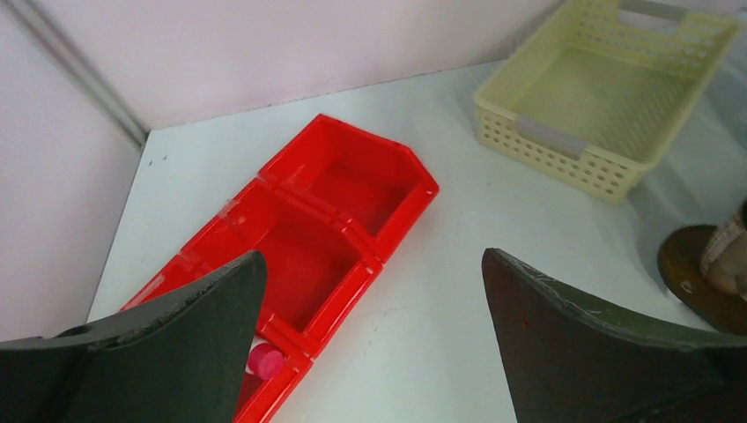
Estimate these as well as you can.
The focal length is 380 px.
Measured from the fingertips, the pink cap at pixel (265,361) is 9.3 inches away.
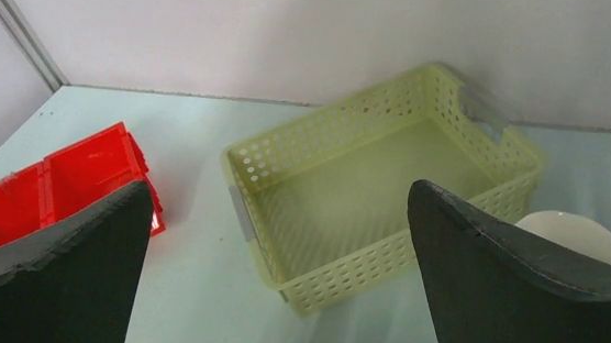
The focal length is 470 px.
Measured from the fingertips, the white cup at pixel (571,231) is 12.6 inches away.
